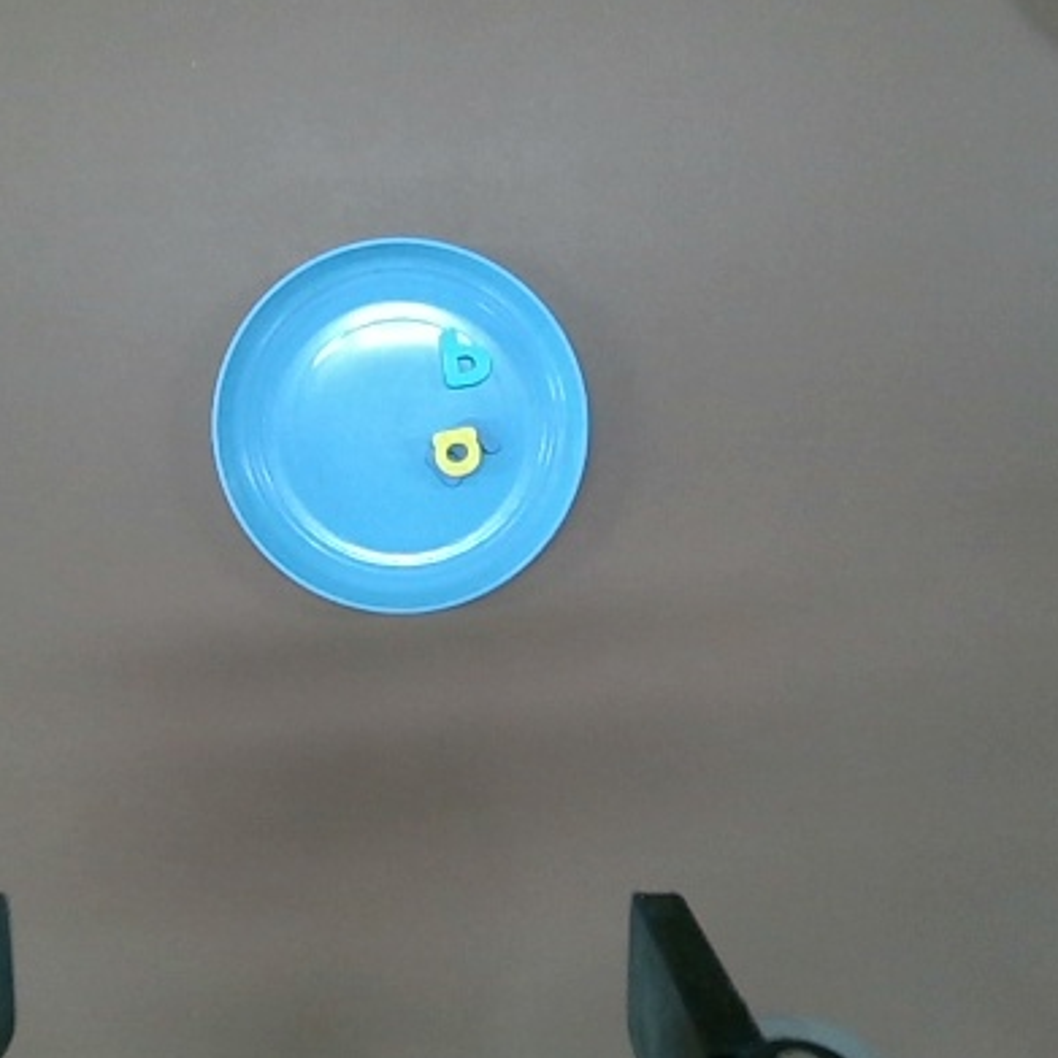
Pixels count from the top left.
Prompt: Set the gripper width for the blue plate: how wide is it (millimeters)? Number only.
Response: 198

